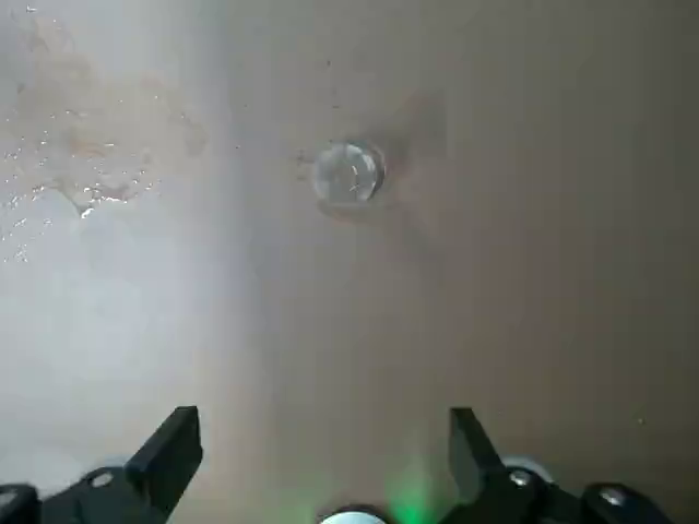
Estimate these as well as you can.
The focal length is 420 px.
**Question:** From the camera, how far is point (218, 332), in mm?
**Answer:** Approximately 619mm.

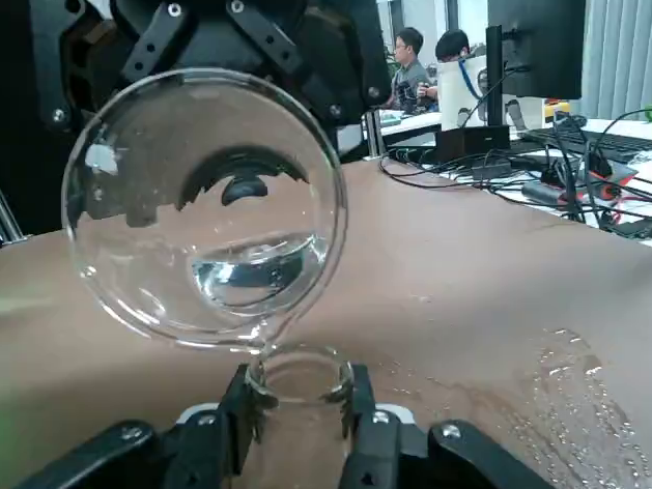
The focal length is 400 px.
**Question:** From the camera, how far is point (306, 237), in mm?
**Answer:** Approximately 202mm.

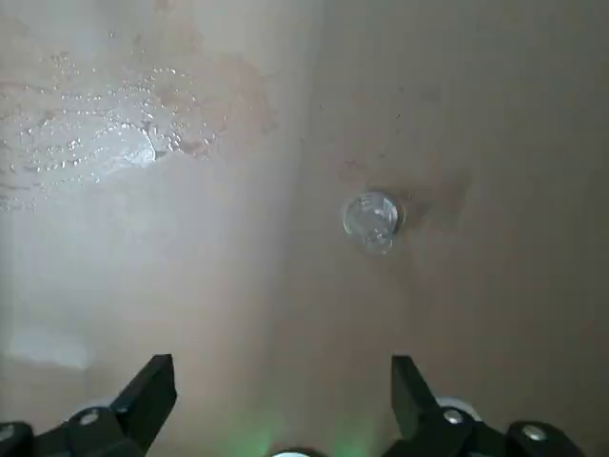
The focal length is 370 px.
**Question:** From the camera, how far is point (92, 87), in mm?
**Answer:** Approximately 577mm.

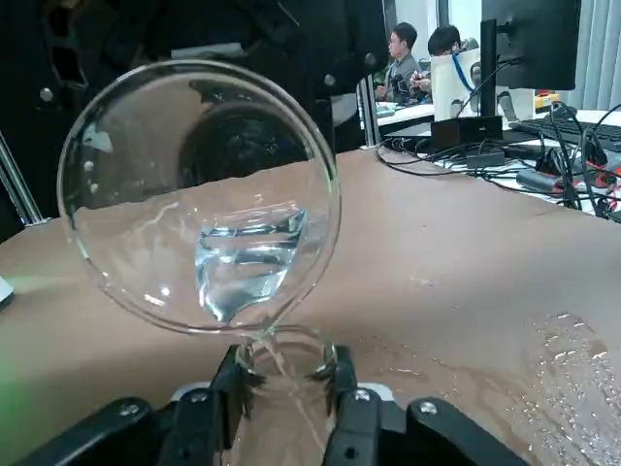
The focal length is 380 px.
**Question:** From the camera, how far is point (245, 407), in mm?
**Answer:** Approximately 136mm.

